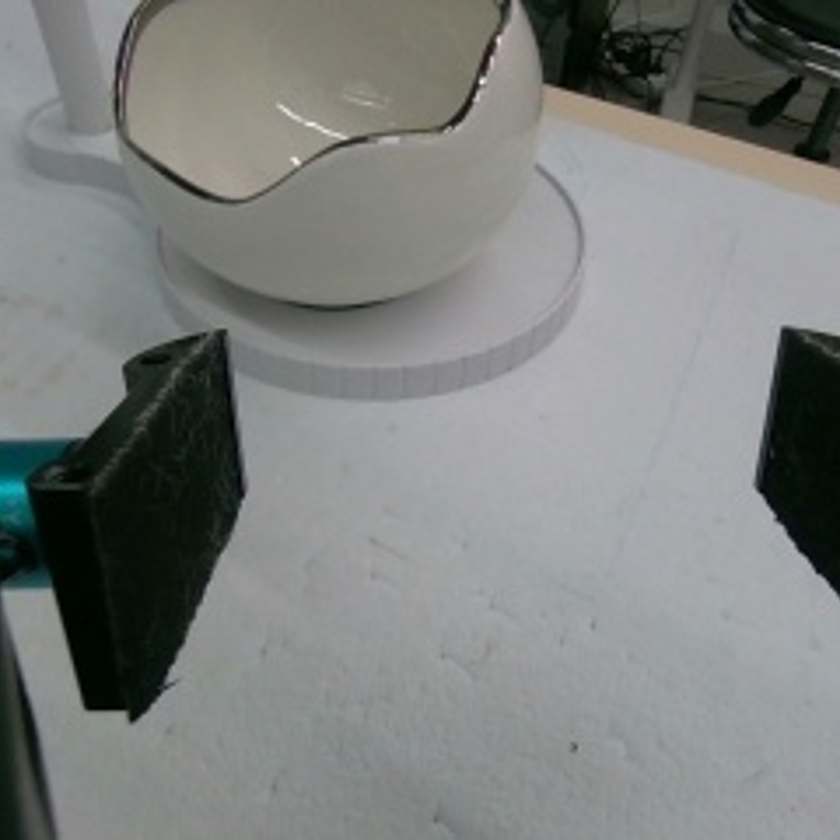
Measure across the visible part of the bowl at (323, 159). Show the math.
Physical size: about 11.8 cm
Edge pixels: (124, 152), (533, 152)
Size in the image = 533 - 124 = 409 px
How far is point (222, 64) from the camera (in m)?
0.272
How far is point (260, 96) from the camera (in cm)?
28.4
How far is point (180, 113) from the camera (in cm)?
26.1
